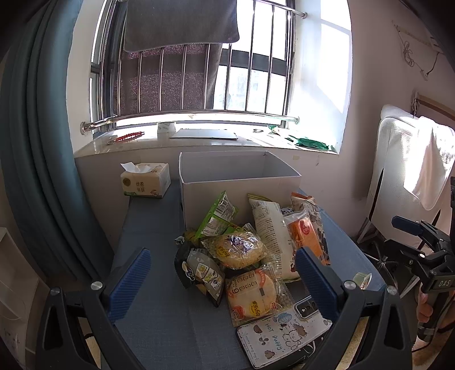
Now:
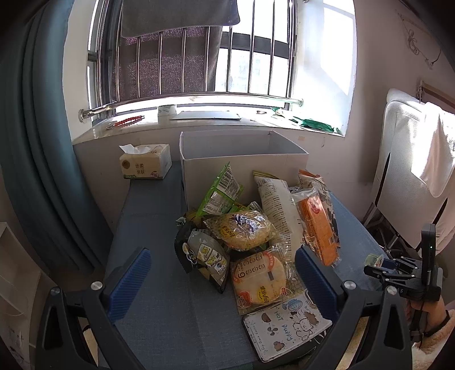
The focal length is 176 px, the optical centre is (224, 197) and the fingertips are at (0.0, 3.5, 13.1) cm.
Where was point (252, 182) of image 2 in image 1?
[246, 204]
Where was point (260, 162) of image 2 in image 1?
[255, 186]
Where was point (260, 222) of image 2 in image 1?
[253, 243]
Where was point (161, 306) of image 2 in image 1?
[162, 318]
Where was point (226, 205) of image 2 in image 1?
[222, 227]
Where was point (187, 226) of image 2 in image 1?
[186, 246]
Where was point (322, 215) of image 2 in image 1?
[312, 235]
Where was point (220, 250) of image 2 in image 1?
[216, 268]
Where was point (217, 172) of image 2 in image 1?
[214, 198]
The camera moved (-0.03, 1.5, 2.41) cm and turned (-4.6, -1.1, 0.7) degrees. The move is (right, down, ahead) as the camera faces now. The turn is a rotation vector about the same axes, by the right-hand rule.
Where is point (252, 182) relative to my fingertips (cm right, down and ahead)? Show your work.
Match in image 1: (246, 204)
Lens distortion: small
Without the rotation = (246, 204) rotated by (4.6, 1.1, -0.7) degrees = (249, 190)
Parallax in y = 190 − 182 = 8 px, too small to triangulate
Depth ≈ 36.8 cm
Right of the camera = (x − centre x) × depth / focal length = (252 − 224) × 36.8 / 176 = 5.9 cm
Down from the camera = (y − centre y) × depth / focal length = (182 − 197) × 36.8 / 176 = -3.1 cm
Offset = (right, down, depth) − fingertips = (5.9, -3.1, 36.8) − (0.0, 3.5, 13.1) = (5.9, -6.6, 23.7) cm
Would closing now pinch that exact spot? no
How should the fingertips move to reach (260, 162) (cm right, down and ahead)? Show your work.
Match in image 1: (255, 186)
Lens distortion: small
Without the rotation = (255, 186) rotated by (4.6, 1.1, -0.7) degrees = (259, 171)
Parallax in y = 171 − 162 = 9 px, too small to triangulate
Depth ≈ 34.5 cm
Right of the camera ≈ 7.4 cm
Down from the camera ≈ -7.0 cm
Offset = (right, down, depth) − fingertips = (7.4, -7.0, 34.5) − (0.0, 3.5, 13.1) = (7.4, -10.5, 21.4) cm
Would closing now pinch that exact spot? no
